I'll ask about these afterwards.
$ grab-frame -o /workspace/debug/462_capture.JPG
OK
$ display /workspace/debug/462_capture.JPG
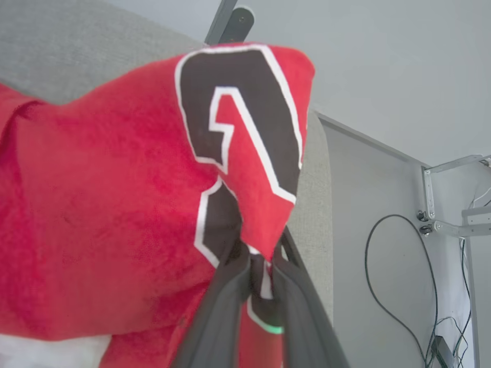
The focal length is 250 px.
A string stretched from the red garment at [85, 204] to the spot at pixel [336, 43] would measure 56 cm.
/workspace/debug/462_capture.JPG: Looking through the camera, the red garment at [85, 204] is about 18 cm away.
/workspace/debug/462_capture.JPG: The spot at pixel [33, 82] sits 19 cm from the camera.
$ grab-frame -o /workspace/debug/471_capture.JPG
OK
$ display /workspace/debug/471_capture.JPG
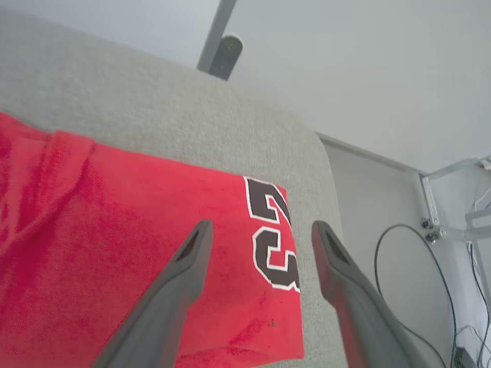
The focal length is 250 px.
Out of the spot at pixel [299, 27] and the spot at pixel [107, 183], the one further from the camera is the spot at pixel [299, 27].
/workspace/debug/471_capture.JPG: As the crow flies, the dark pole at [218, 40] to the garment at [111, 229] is 39 cm.
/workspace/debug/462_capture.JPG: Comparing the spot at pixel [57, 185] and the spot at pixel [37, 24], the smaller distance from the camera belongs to the spot at pixel [57, 185].
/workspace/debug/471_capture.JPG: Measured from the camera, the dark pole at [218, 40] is 44 cm away.
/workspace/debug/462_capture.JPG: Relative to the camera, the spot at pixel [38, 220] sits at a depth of 17 cm.
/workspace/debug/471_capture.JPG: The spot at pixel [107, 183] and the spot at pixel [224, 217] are 8 cm apart.
